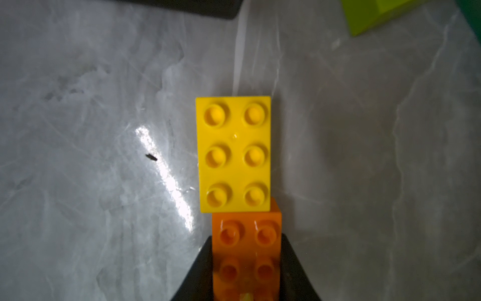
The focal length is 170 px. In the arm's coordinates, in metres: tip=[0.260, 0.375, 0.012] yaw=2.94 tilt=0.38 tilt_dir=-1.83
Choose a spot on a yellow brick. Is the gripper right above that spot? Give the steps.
Yellow brick: pixel (234, 153)
Going straight down, the gripper lands at: (240, 246)
Gap right in the picture ≈ -0.003 m
Gap up in the picture ≈ 0.051 m
Picture right, in the arm's axes = (cos(yaw), sin(yaw)) = (cos(2.94), sin(2.94)) = (-0.980, 0.200)
Picture up, in the arm's axes = (-sin(yaw), cos(yaw)) = (-0.200, -0.980)
Move = gap right × picture right + gap up × picture up = -0.003 × (-0.980, 0.200) + 0.051 × (-0.200, -0.980) = (-0.007, -0.051) m
Goal = tip + move = (0.260, 0.375) + (-0.007, -0.051) = (0.253, 0.324) m
Distance to move = √((-0.007)² + (-0.051)²) = 0.051 m
Lined up (within 0.02 m)? 0.051 ≥ 0.02, so no
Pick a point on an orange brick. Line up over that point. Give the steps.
Orange brick: pixel (247, 250)
Going straight down, the gripper lands at: (240, 246)
Gap right in the picture ≈ 0.002 m
Gap up in the picture ≈ 0.011 m (measured parallel to the ground, though from here the point appears below the landing spot)
Picture right, in the arm's axes = (cos(yaw), sin(yaw)) = (cos(2.94), sin(2.94)) = (-0.980, 0.200)
Picture up, in the arm's axes = (-sin(yaw), cos(yaw)) = (-0.200, -0.980)
Move = gap right × picture right + gap up × picture up = 0.002 × (-0.980, 0.200) + 0.011 × (-0.200, -0.980) = (-0.004, -0.010) m
Goal = tip + move = (0.260, 0.375) + (-0.004, -0.010) = (0.256, 0.365) m
Distance to move = √((-0.004)² + (-0.010)²) = 0.011 m
Already lined up (within 0.02 m)? 0.011 < 0.02, so yes
